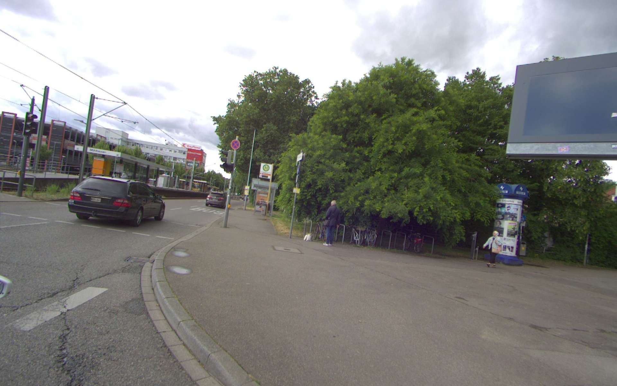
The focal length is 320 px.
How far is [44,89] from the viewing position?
2446cm

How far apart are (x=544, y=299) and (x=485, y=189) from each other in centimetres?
1012

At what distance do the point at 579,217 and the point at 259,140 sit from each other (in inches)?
1386

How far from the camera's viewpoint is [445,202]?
44.3 feet

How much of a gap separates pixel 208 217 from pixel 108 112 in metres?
14.1

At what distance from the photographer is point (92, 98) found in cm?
2477

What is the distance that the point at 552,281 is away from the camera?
38.9ft

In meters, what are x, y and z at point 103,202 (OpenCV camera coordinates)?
(-5.98, 0.03, 9.18)

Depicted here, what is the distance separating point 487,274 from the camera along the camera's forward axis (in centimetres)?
1110

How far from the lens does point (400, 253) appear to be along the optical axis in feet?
44.8

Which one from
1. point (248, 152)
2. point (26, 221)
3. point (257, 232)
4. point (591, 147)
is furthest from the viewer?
point (248, 152)

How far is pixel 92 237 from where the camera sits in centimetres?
780

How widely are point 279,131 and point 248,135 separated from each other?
460cm

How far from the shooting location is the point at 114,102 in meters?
25.0

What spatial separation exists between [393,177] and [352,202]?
7.88 ft

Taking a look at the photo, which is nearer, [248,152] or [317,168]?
[317,168]

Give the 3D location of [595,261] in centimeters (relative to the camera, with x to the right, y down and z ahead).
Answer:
(2134, 427, 2365)

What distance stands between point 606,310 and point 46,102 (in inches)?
1338

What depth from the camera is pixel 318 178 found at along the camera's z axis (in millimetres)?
15148

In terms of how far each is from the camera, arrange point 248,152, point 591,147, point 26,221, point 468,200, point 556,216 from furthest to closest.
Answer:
point 248,152, point 556,216, point 468,200, point 26,221, point 591,147

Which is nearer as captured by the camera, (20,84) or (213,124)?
(20,84)

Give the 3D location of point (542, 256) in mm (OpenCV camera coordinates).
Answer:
(16331, 3733, 22285)

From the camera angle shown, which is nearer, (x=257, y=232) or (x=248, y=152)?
(x=257, y=232)
